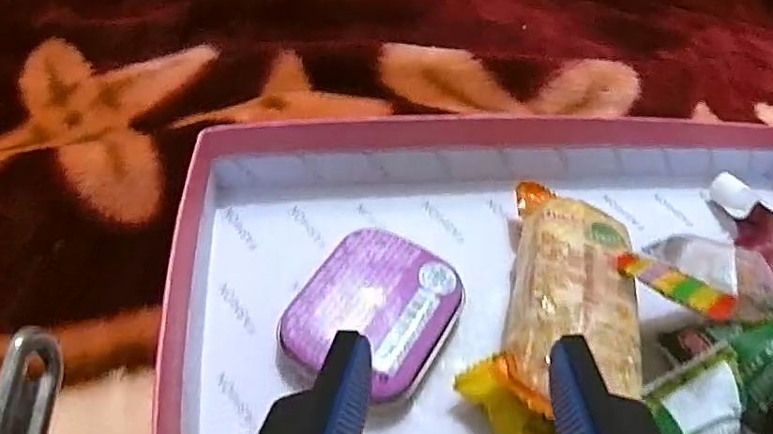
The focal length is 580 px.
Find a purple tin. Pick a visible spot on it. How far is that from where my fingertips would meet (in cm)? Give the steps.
Where the fingertips would meet: at (455, 350), depth ≈ 13.1 cm
Purple tin: at (378, 286), depth ≈ 18.3 cm
Forward = object depth − fingertip depth = 18.3 − 13.1 = 5.2 cm
Right of the fingertips ≈ -2.5 cm
Down from the fingertips ≈ -0.7 cm
Total distance = √(forward² + right² + down²) = √(5.2² + (-2.5)² + (-0.7)²) = 5.8 cm
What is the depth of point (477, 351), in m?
0.192
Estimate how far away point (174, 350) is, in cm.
15.2
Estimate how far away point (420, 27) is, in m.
0.323
